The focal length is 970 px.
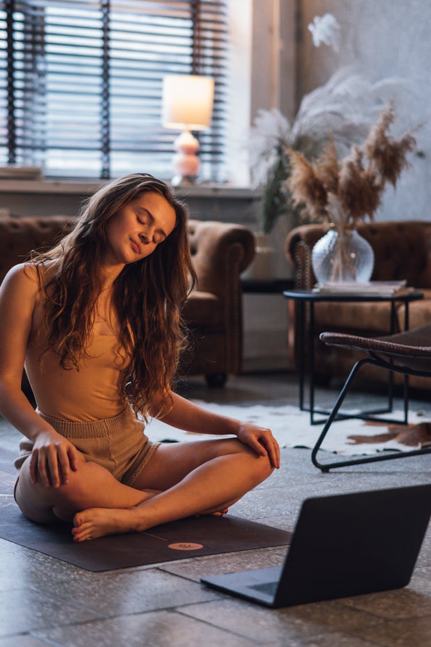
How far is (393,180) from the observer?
386 cm

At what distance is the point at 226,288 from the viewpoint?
14.7ft

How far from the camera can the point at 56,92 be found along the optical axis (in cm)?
549

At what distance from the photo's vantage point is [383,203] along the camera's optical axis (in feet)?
18.0

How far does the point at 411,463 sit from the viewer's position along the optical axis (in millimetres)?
2906

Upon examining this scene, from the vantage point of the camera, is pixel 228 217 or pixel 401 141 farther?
pixel 228 217

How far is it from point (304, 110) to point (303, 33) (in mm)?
718

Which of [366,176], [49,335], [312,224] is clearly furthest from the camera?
[312,224]

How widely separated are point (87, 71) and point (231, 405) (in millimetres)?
2552

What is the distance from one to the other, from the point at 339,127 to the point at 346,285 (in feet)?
6.47

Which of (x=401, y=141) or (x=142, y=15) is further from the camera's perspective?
(x=142, y=15)

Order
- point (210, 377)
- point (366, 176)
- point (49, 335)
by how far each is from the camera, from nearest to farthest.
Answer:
point (49, 335)
point (366, 176)
point (210, 377)

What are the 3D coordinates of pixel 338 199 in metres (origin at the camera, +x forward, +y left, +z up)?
(3.74, -0.48, 0.48)

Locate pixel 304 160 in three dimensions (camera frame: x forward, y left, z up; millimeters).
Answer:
(3814, -349, 640)

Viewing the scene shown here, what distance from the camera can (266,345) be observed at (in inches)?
234

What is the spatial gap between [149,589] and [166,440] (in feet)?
4.85

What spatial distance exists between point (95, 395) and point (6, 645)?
75cm

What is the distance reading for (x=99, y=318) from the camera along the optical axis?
2.10 meters

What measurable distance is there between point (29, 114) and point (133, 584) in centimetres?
418

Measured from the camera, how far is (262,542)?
197 cm

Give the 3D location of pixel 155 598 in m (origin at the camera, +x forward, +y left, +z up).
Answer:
(1.60, 0.10, -0.45)

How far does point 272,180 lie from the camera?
5465 mm

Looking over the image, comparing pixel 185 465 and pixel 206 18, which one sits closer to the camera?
pixel 185 465
